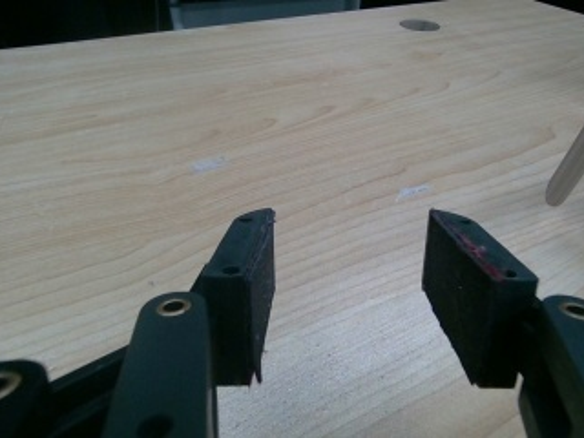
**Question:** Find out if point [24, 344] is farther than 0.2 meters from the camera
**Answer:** no

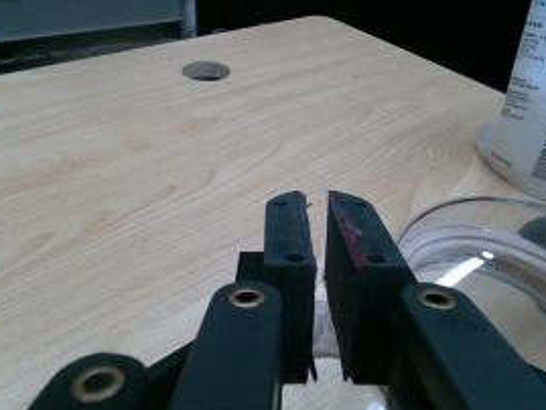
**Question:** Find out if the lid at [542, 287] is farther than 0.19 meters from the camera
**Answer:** no

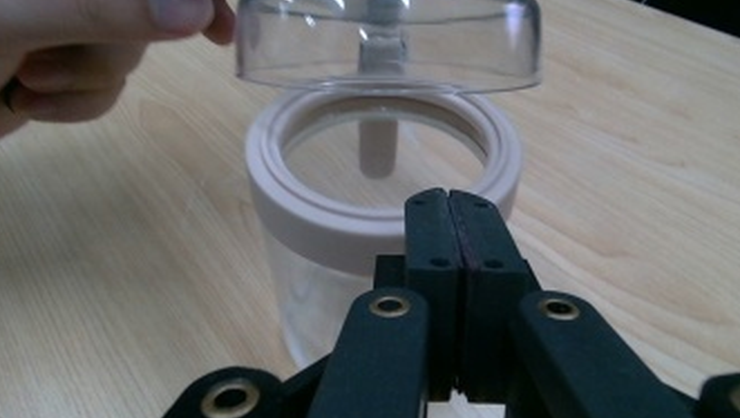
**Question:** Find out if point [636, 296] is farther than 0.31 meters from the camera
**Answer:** no

